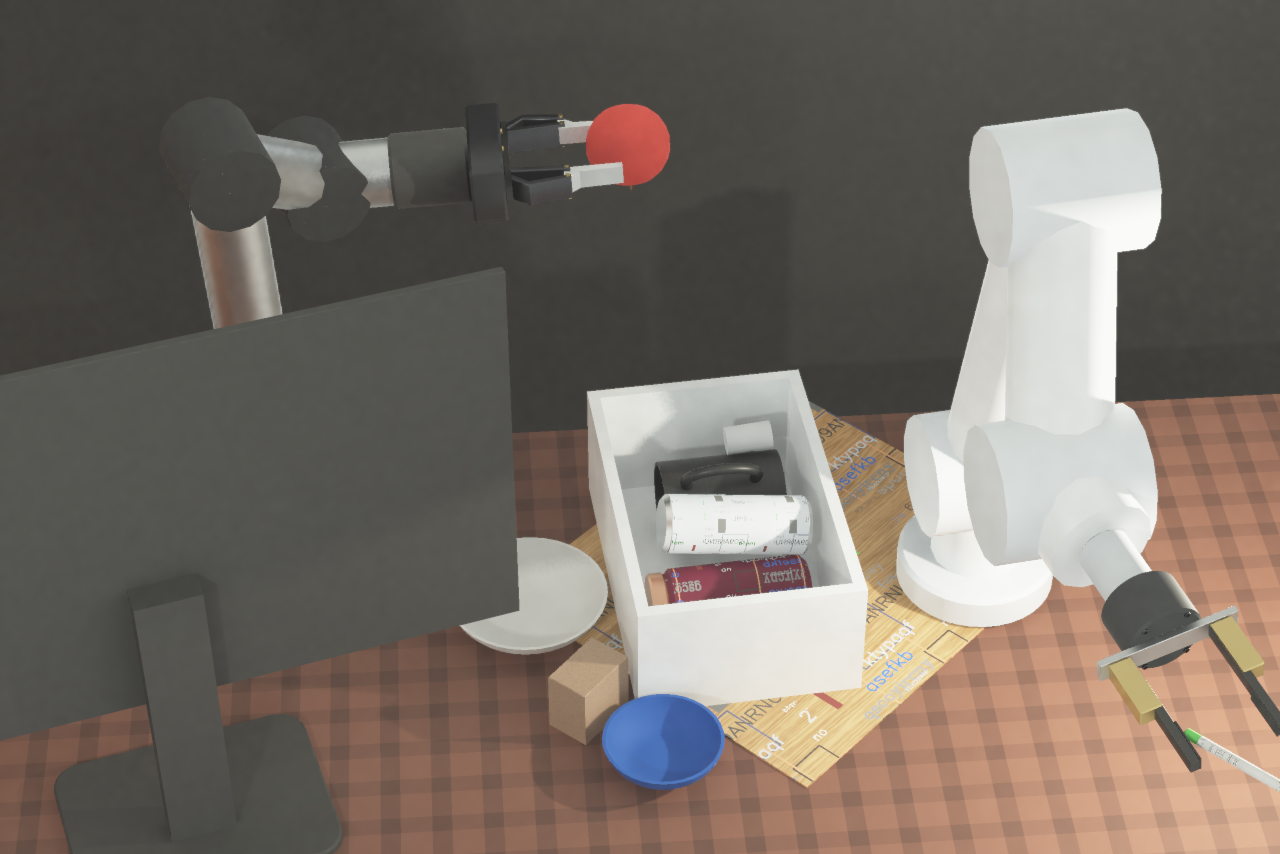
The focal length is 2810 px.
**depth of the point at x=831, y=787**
7.9 ft.

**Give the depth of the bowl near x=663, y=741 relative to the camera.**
8.0 ft.

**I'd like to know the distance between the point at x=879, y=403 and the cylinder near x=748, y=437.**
2.1 ft.

